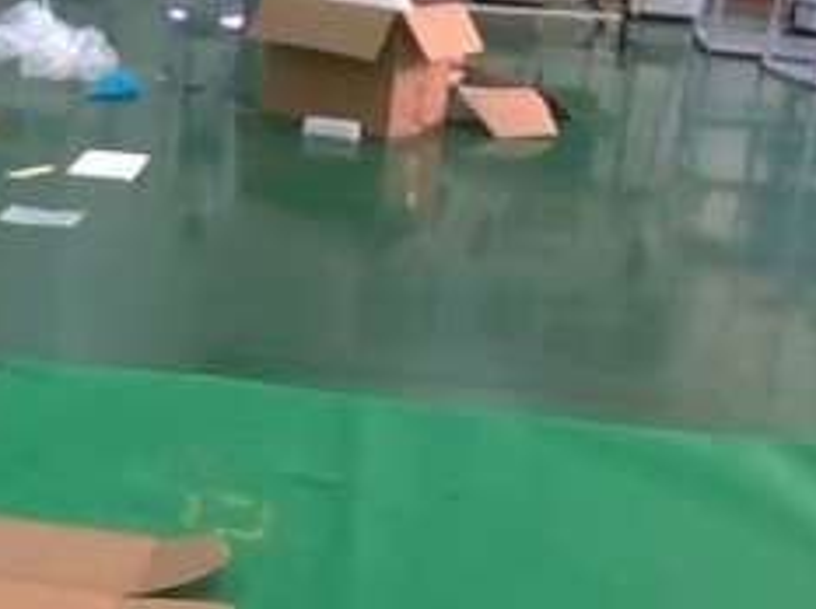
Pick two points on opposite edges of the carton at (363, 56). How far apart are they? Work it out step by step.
True span ≈ 34.5 cm
Edges: (356, 122), (369, 4)
Span in the image = √((369 − 356)² + (122 − 4)²) = 119 px
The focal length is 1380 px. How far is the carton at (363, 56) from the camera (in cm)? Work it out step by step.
Distance = focal length × true span ÷ span in the image = 1380 × 34.5 ÷ 119 = 400.1 cm
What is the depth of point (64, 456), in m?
0.669
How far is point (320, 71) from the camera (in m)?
4.143
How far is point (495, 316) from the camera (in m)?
2.963
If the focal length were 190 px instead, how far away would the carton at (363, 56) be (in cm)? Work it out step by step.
Distance = focal length × true span ÷ span in the image = 190 × 34.5 ÷ 119 = 55.1 cm
